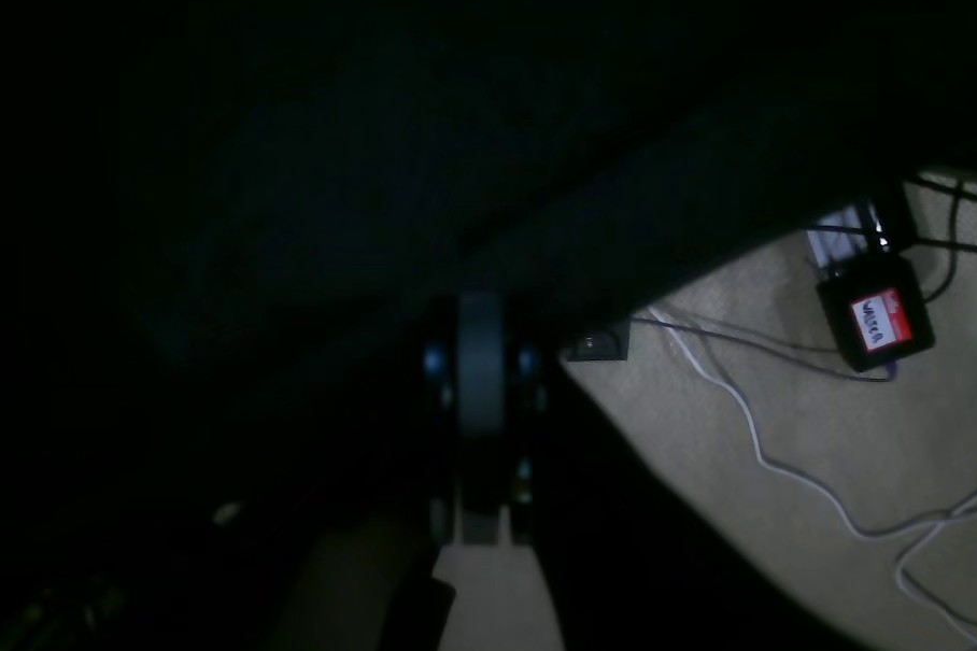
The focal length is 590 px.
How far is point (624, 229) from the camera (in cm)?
11.1
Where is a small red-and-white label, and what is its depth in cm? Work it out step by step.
Position in the image: (881, 322)
Endpoints: (872, 296), (890, 344)
Size in pixels = √((890 - 872)² + (344 - 296)²) = 51 px
True size ≈ 6.8 cm
Depth = focal length · true size / size in pixels = 590 · 6.8 / 51 = 78.7 cm
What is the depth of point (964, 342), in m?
0.759
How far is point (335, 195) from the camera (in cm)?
12.0
